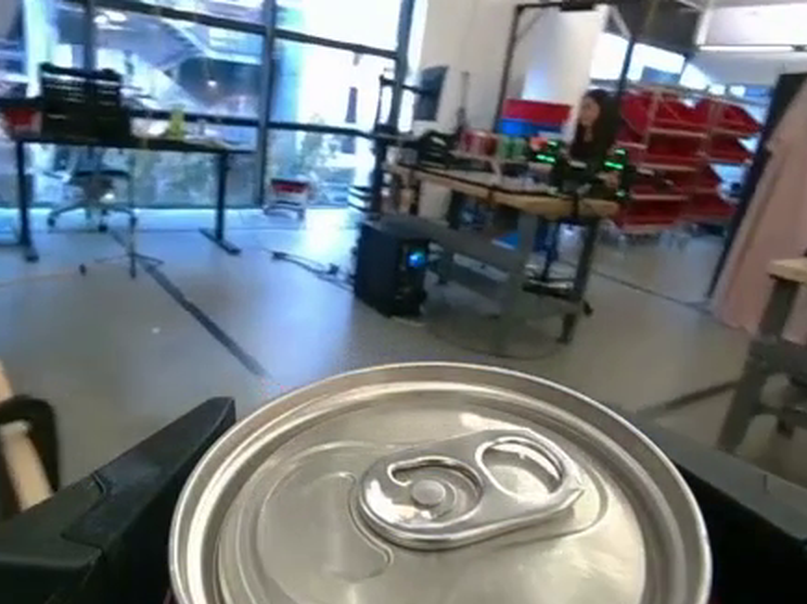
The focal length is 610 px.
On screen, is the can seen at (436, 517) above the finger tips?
no
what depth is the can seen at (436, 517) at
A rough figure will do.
approx. 65 mm
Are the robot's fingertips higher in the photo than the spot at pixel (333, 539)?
yes
